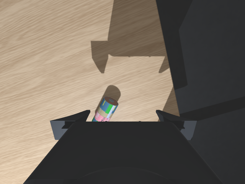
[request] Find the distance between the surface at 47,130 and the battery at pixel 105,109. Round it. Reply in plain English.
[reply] 17 centimetres or so.
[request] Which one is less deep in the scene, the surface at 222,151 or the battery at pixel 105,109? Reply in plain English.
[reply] Going with the battery at pixel 105,109.
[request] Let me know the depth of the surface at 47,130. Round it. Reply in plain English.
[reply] Looks like 23 centimetres.
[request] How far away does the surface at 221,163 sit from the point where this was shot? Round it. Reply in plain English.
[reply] That's 106 centimetres.
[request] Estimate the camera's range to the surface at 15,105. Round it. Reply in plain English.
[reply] I'd estimate 21 centimetres.
